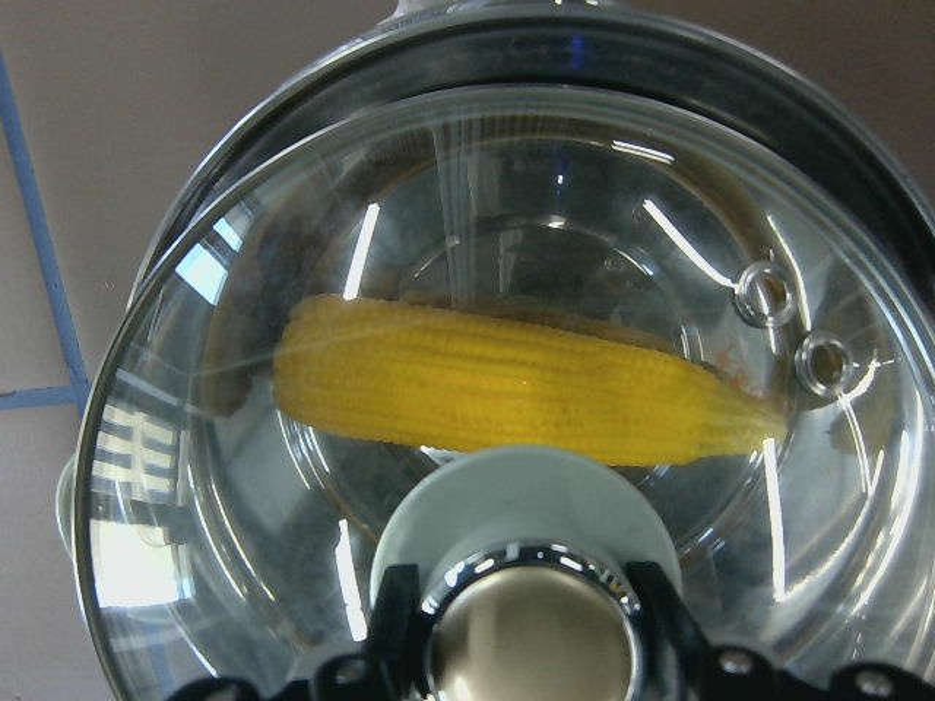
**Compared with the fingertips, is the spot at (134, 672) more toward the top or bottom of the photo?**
bottom

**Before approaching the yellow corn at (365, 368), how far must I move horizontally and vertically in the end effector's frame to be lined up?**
left: 4.8 cm and up: 4.6 cm

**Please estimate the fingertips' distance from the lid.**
roughly 11.6 cm

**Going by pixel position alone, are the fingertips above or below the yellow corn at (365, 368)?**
below

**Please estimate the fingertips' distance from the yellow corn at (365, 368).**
roughly 9.8 cm

